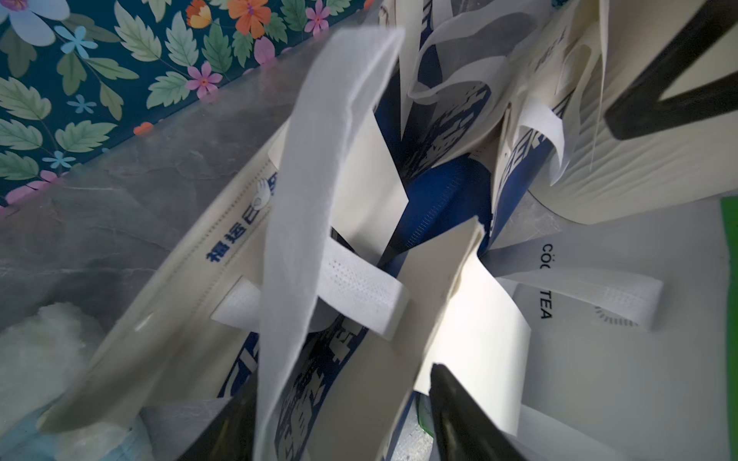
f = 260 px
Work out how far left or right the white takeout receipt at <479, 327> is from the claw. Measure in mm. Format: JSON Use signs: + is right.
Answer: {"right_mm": 69}
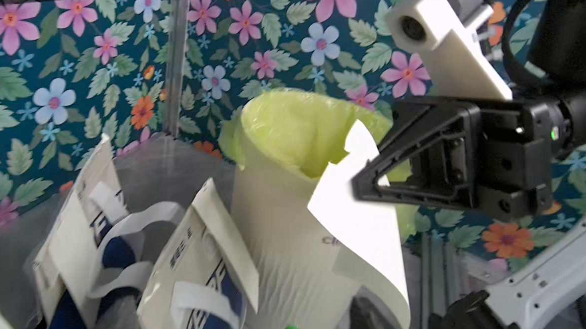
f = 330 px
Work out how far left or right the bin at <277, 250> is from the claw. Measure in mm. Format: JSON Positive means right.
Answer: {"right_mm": 39}
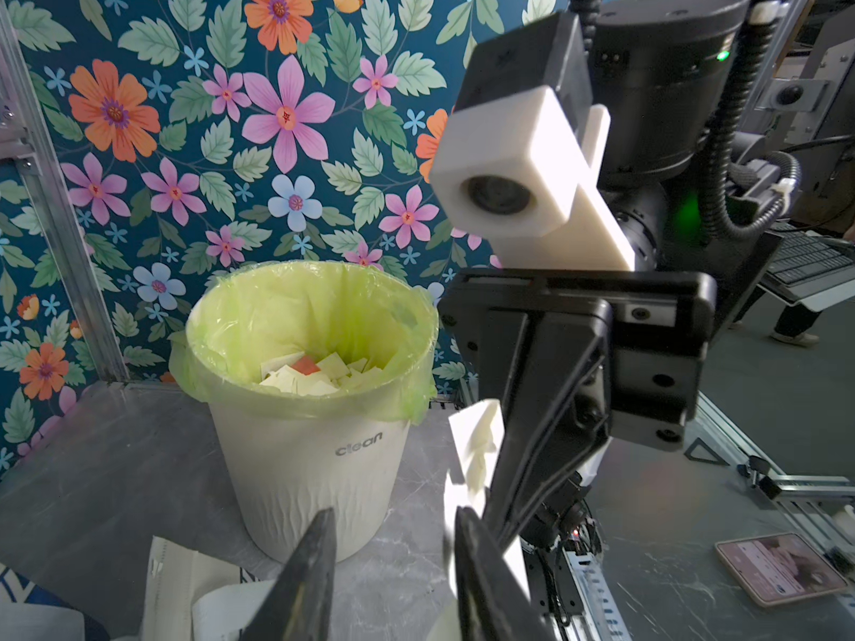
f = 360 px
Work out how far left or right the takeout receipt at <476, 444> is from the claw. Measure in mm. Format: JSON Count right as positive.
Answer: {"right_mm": 25}
